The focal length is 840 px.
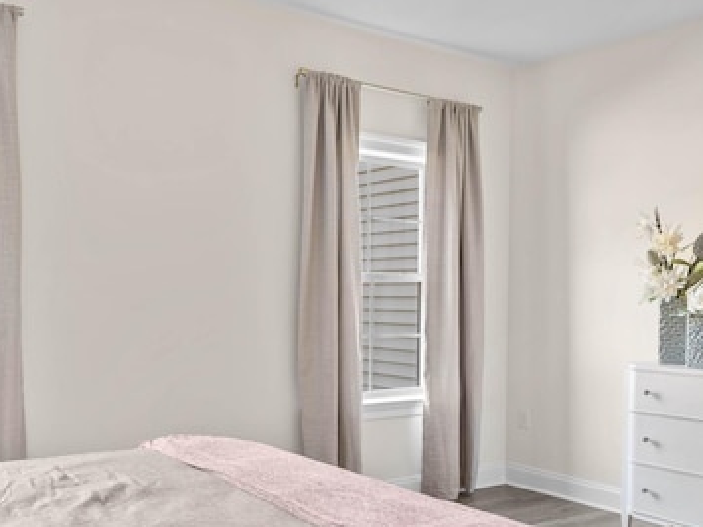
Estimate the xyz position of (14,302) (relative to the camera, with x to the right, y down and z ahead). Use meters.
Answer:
(-1.35, 0.16, 3.42)

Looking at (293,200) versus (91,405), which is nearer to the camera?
(91,405)

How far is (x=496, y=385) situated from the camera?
5257 millimetres

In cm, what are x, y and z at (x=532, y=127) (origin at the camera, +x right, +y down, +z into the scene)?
(113, -84, 524)

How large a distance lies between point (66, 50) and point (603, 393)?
3298 millimetres

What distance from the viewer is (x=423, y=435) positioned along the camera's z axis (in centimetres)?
479

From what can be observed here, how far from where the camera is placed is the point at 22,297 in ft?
11.7

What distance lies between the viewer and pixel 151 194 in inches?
155

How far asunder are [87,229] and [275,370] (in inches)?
45.7

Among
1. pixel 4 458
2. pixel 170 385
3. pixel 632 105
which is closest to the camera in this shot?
pixel 4 458

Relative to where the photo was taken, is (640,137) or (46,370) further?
(640,137)

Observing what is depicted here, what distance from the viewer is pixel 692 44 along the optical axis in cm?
441

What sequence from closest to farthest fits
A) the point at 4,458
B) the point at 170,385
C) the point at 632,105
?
the point at 4,458 → the point at 170,385 → the point at 632,105

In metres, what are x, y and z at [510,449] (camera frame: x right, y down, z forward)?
(1.02, 1.19, 5.26)

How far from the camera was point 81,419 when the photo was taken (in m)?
3.69

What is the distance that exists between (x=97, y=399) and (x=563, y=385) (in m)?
2.70

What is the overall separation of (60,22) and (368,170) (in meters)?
1.85

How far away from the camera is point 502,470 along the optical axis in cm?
525

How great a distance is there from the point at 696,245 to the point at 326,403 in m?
2.02

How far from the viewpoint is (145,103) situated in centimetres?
393

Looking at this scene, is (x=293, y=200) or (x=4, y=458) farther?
(x=293, y=200)

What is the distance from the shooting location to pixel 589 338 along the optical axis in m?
4.81

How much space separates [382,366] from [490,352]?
0.74 metres
